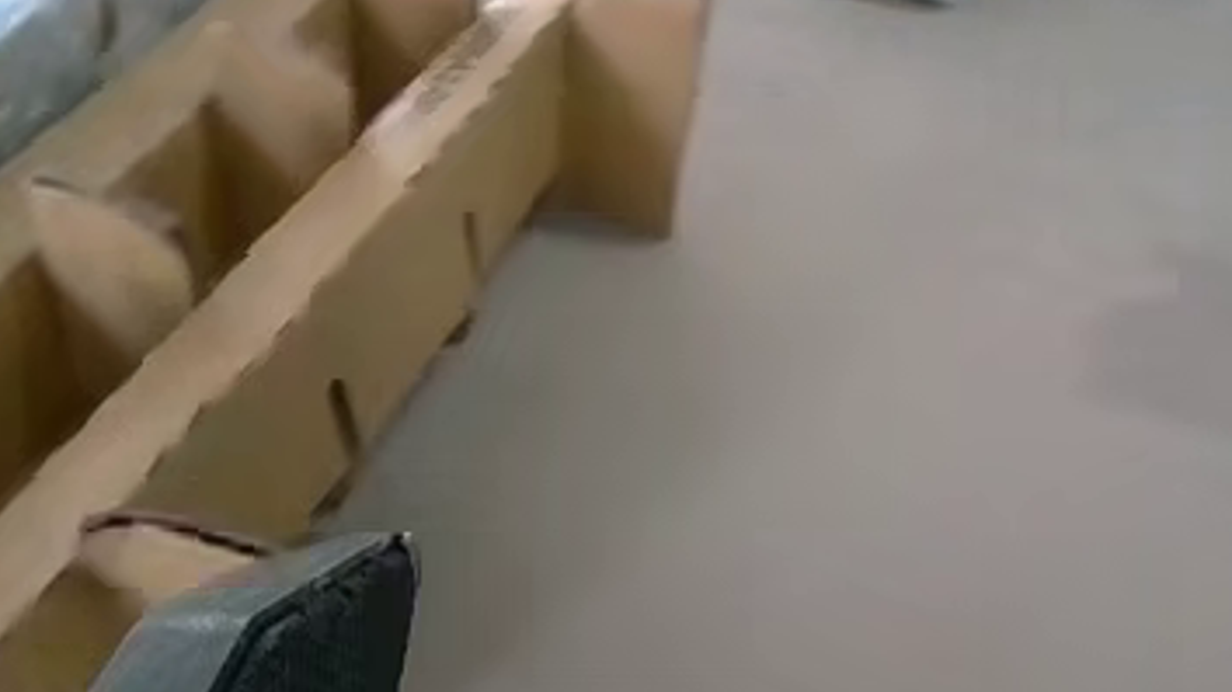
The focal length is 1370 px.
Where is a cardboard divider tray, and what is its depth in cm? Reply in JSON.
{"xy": [15, 373], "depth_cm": 18.5}
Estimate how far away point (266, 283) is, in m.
0.186
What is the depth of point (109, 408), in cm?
16.5
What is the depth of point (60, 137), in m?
0.204
